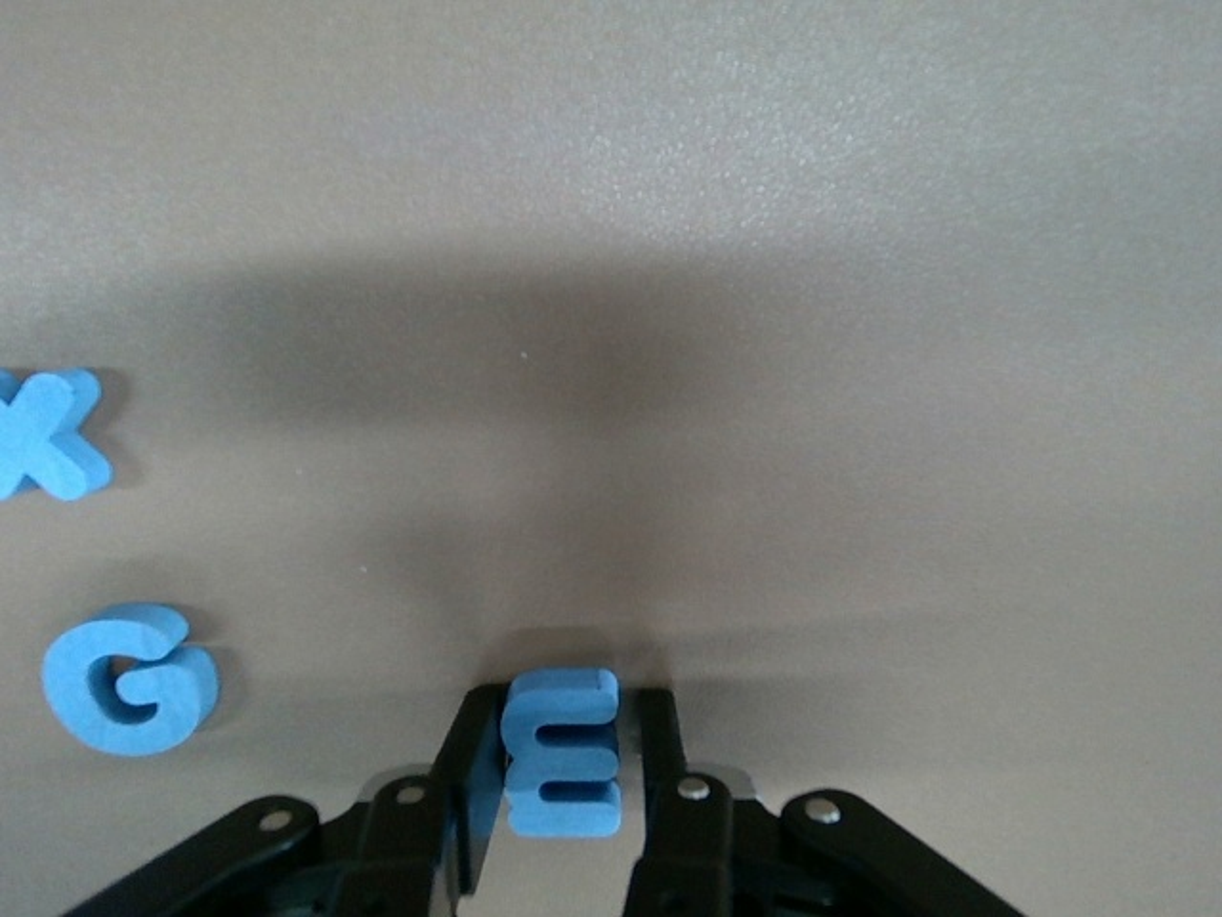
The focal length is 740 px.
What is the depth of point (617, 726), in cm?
15.6
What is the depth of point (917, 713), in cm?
15.3
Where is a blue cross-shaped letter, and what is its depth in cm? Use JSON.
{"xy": [44, 453], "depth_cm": 13.5}
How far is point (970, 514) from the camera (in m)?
0.141
